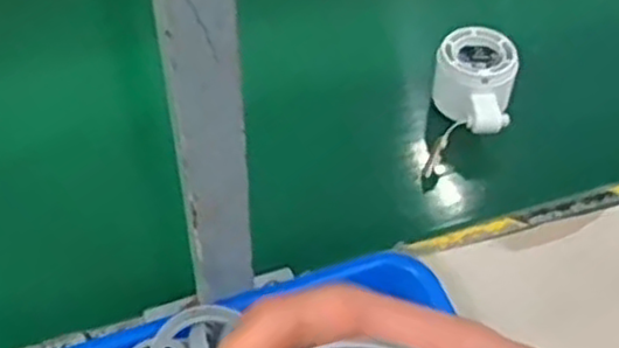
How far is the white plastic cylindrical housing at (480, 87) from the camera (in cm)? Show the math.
Opposite edges: (474, 26), (475, 135)
Actual size ≈ 8.1 cm
Size in the image = sqrt((475 - 474)^2 + (135 - 26)^2) = 109 px
Focal length ≈ 830 px
Distance from the camera = focal length * actual size / size in the image = 830 * 8.1 / 109 = 61.7 cm
